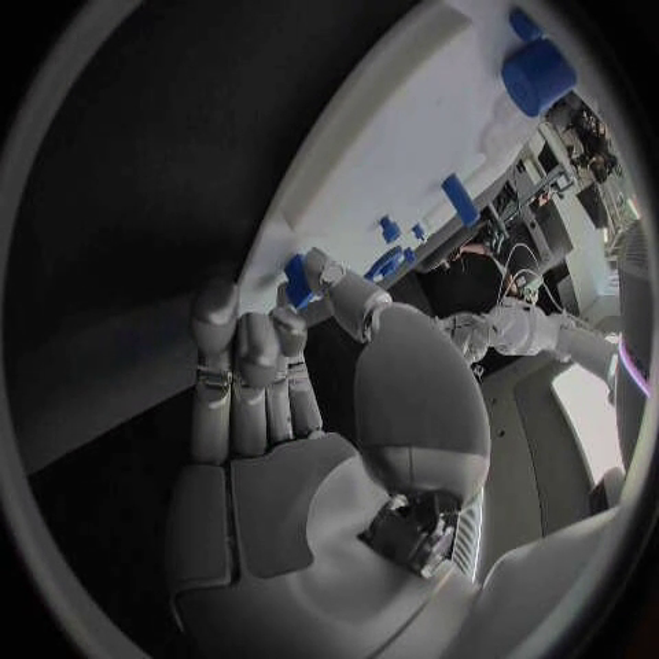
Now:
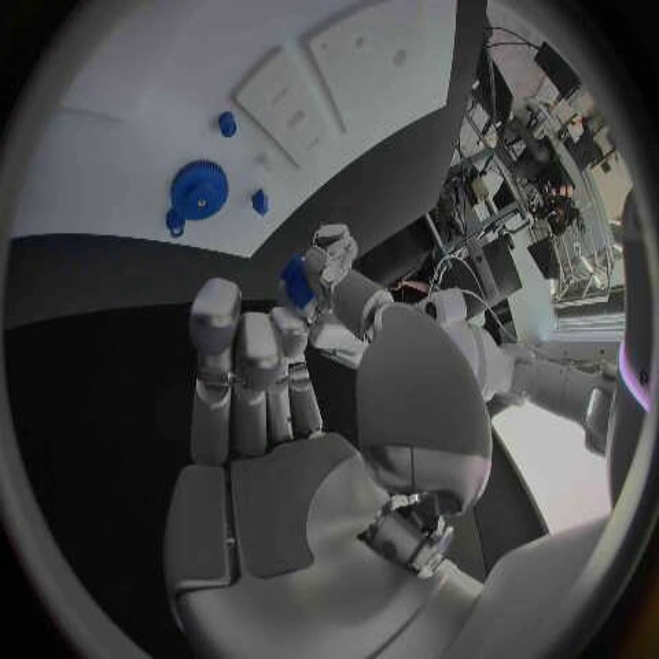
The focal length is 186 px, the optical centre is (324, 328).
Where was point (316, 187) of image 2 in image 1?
[433, 231]
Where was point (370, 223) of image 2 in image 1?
[450, 229]
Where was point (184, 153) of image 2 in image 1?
[391, 244]
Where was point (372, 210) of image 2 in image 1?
[454, 223]
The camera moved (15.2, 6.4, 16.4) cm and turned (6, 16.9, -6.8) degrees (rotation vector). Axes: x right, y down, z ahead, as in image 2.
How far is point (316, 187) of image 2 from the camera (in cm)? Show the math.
Match in image 1: (433, 231)
Lens distortion: too large to triangulate
Depth ≈ 24.8 cm
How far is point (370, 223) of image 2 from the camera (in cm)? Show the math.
Match in image 1: (450, 229)
Lens distortion: too large to triangulate
Depth ≈ 44.9 cm
